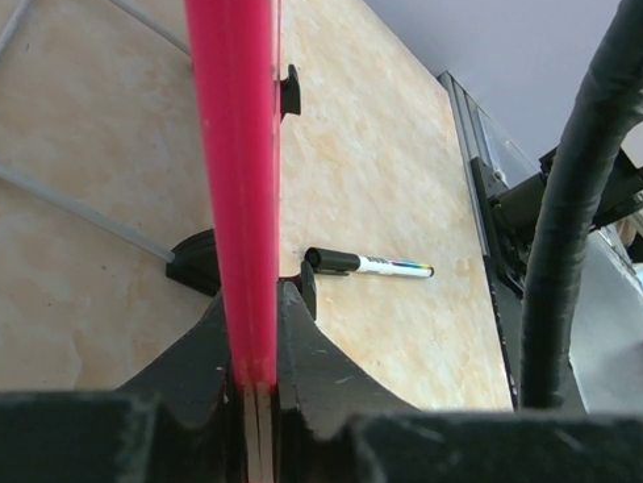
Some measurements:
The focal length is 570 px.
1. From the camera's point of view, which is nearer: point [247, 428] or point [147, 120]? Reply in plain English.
Between point [247, 428] and point [147, 120], the one closer to the camera is point [247, 428].
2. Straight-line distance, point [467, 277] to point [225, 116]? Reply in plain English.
From point [467, 277] to point [225, 116] it is 469 mm.
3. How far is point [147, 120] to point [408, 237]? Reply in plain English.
Between point [147, 120] and point [408, 237], the distance is 240 mm.
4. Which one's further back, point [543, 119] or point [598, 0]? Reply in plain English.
Between point [543, 119] and point [598, 0], the more distant from the lens is point [543, 119].
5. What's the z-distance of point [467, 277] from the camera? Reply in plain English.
The z-distance from the camera to point [467, 277] is 505 mm.
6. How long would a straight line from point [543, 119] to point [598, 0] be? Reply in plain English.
Going straight from point [543, 119] to point [598, 0] covers 181 mm.
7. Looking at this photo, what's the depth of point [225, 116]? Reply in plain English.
Point [225, 116] lies at roughly 57 mm from the camera.
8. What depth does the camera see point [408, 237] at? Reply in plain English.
From the viewpoint of this photo, point [408, 237] is 451 mm away.
